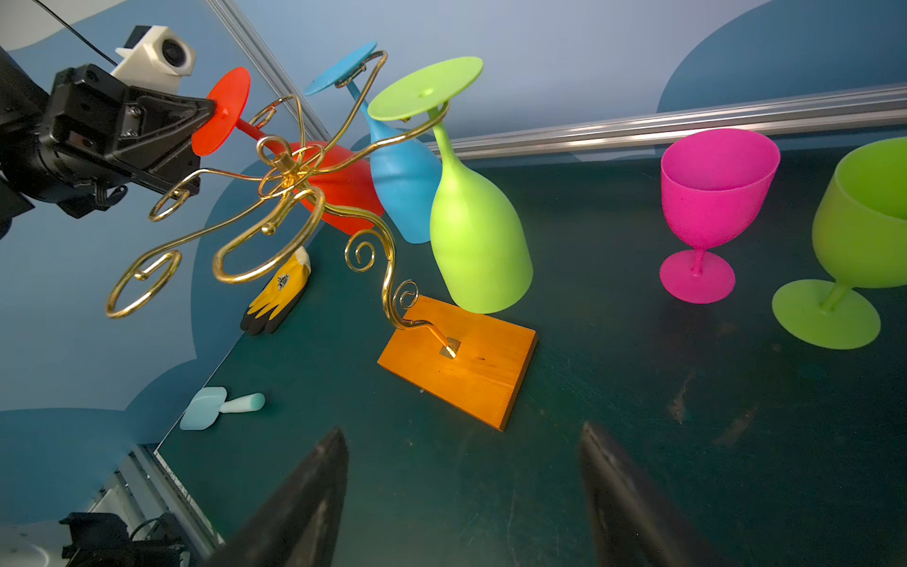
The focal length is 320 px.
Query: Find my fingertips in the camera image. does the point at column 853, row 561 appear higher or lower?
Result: Lower.
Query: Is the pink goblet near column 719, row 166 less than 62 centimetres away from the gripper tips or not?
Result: Yep.
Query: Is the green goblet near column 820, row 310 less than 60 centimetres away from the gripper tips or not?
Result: Yep.
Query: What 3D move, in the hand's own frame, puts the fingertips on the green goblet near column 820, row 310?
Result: Right by 37.3 centimetres, down by 10.1 centimetres and forward by 20.1 centimetres.
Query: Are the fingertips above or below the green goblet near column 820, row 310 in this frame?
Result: Below.
